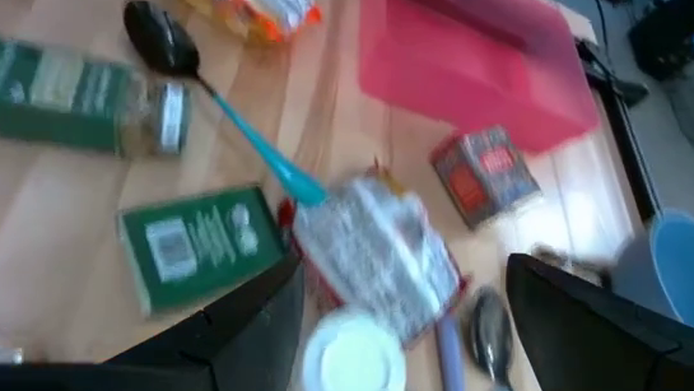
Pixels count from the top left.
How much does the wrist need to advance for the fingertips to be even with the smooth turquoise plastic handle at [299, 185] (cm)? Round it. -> 18
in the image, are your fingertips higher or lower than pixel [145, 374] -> higher
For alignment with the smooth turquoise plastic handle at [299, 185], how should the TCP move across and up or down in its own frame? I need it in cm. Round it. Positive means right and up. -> (-6, -3)
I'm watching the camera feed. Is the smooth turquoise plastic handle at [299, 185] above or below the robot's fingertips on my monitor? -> above
